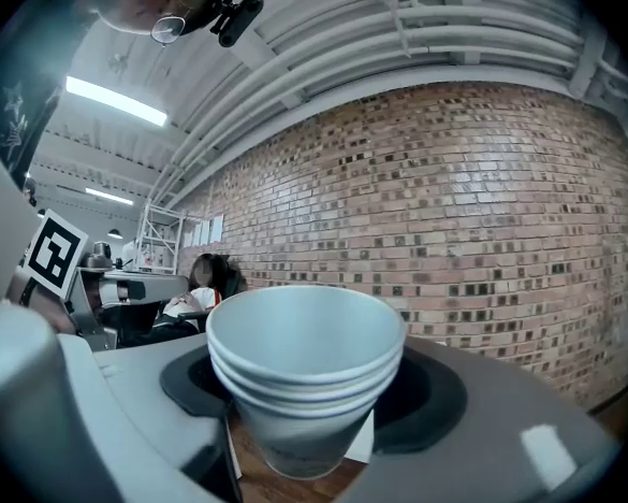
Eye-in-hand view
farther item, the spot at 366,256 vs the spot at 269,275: spot at 269,275
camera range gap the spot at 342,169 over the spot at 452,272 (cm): 31.8
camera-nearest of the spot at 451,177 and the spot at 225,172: spot at 451,177
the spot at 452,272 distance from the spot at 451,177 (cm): 44.2
